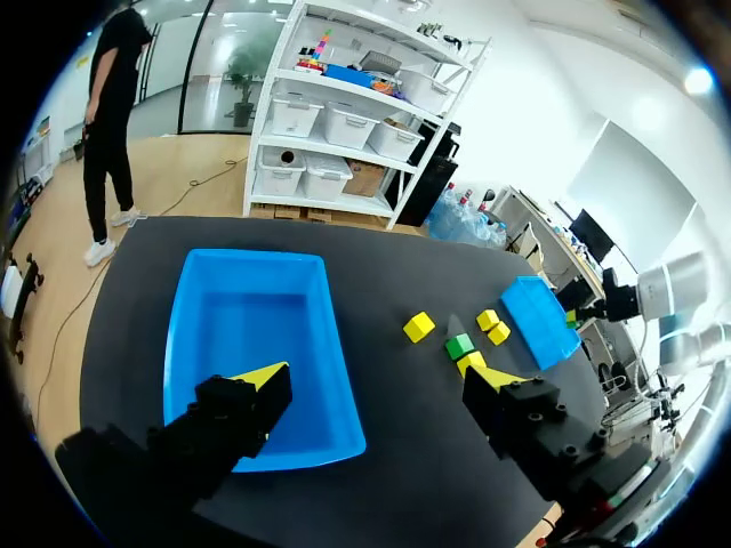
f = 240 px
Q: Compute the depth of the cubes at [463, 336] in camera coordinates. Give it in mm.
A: roughly 359 mm
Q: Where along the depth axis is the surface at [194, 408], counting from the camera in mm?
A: roughly 62 mm
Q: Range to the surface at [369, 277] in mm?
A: roughly 405 mm
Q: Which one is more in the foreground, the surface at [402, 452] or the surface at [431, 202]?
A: the surface at [402, 452]
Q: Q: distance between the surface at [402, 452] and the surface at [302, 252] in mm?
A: roughly 329 mm
